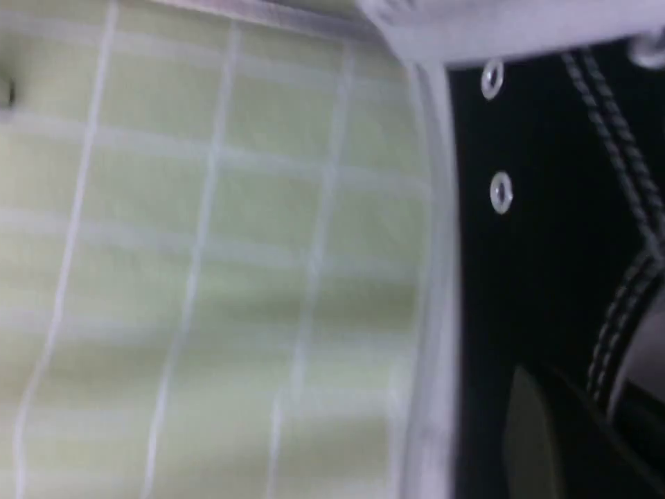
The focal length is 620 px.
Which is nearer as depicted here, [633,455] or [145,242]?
[633,455]

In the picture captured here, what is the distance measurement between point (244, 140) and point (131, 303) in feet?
0.266

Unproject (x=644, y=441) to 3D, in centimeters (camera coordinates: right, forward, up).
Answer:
(4.6, 9.3, -2.8)

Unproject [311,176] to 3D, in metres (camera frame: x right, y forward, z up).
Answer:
(-0.009, 0.263, 0.031)

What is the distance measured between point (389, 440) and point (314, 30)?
176 millimetres

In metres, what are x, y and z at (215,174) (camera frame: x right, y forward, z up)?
(-0.048, 0.256, 0.031)

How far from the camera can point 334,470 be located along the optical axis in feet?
0.851

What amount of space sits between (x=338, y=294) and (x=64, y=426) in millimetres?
120

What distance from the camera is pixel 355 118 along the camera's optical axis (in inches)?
10.51

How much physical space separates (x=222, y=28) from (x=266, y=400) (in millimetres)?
155

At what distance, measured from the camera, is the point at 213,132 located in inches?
10.12

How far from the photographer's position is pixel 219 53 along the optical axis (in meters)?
0.259

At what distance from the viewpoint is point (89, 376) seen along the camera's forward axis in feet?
0.801

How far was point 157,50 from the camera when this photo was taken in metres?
0.254

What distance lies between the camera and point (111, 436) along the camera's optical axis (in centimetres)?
24.5

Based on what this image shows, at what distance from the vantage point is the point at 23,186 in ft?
0.800

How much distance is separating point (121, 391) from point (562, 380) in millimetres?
188

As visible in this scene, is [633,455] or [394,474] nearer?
[633,455]

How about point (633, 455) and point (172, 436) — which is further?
point (172, 436)

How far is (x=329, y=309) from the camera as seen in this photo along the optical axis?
26.1 centimetres
